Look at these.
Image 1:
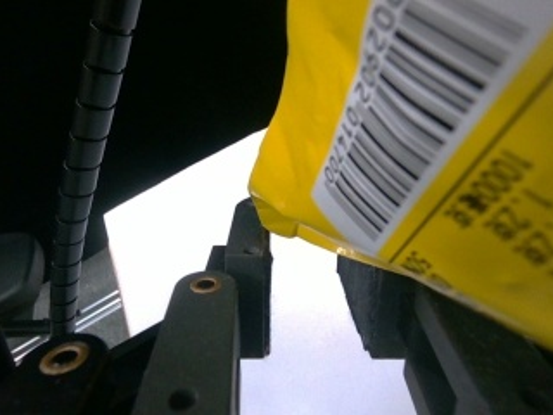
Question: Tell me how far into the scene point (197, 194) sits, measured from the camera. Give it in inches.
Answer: The depth is 14 in.

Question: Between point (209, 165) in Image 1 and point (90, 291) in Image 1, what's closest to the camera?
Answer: Closer: point (209, 165) in Image 1

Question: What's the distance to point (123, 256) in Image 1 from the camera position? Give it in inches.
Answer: Somewhere near 13 in.

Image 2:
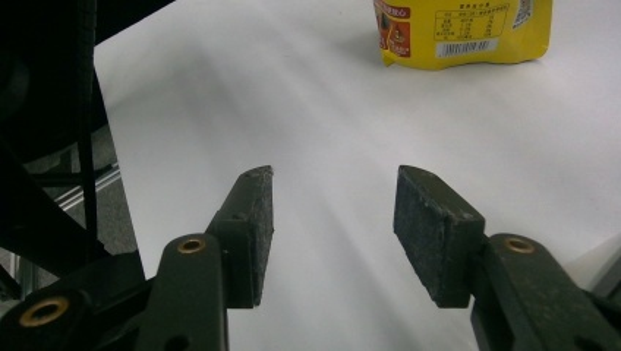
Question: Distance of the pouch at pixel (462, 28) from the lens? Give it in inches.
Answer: Looks like 7 in.

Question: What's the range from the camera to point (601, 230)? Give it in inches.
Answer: Approximately 6 in.

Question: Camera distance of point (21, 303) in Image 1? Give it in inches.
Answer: Roughly 9 in from the viewpoint.

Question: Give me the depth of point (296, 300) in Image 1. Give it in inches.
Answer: 10 in, roughly.

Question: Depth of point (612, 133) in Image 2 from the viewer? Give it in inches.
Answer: Depth: 7 in.

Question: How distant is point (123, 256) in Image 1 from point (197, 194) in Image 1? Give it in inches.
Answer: About 3 in apart.

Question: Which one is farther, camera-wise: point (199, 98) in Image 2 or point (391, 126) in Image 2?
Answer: Point (199, 98) in Image 2 is the more distant one.

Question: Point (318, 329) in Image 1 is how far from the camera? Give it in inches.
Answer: Somewhere near 9 in.

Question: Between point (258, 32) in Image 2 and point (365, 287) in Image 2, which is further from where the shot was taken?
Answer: The farther one is point (258, 32) in Image 2.

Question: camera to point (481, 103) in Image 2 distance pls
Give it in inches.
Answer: 8 in from the camera.

